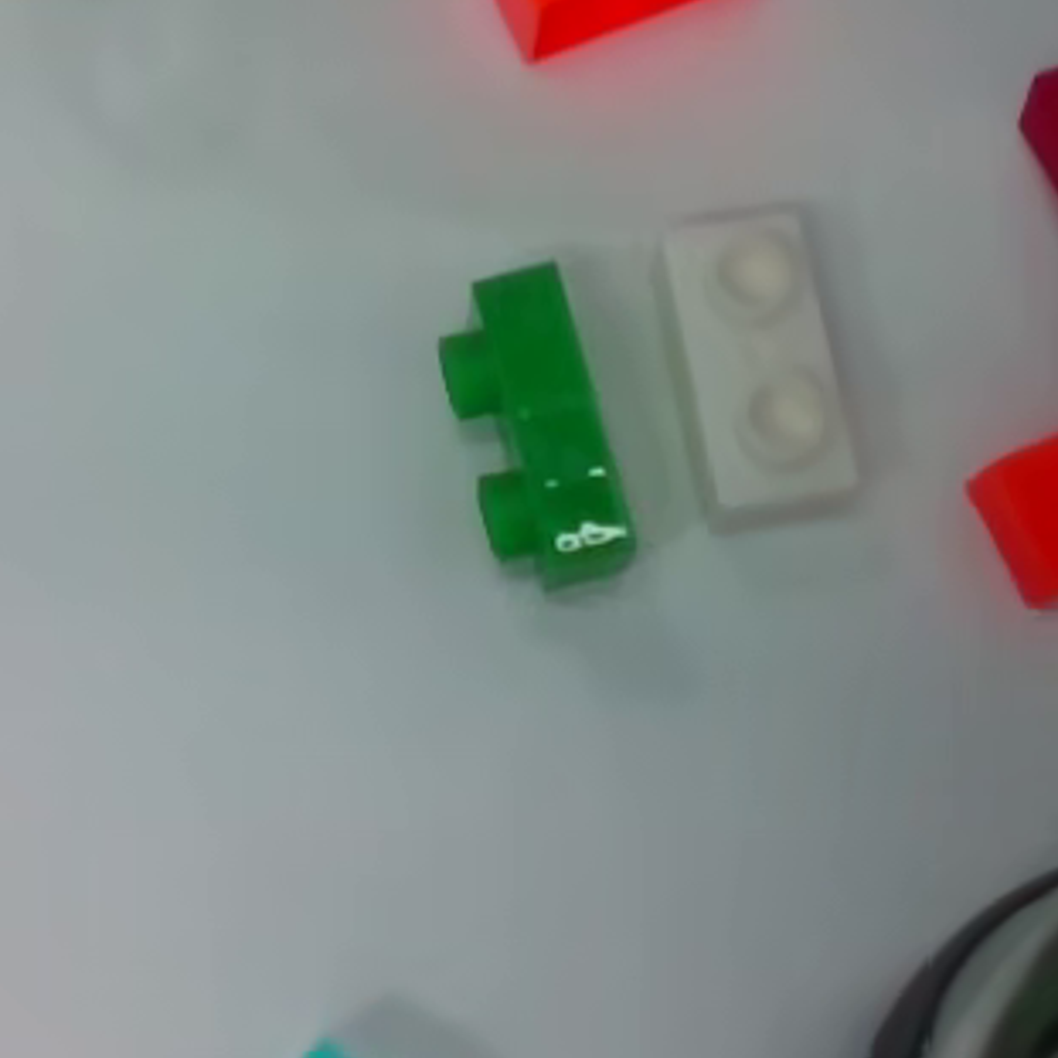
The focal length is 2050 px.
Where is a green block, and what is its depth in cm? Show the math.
Position in the image: (535, 420)
Endpoints: (489, 281), (574, 581)
Apparent size = √((574 − 489)² + (581 − 281)²) = 312 px
True size ≈ 3.3 cm
Distance = focal length × true size / apparent size = 2050 × 3.3 / 312 = 21.7 cm
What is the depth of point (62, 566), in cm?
21.8
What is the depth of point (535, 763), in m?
0.22
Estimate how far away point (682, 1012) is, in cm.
21.0
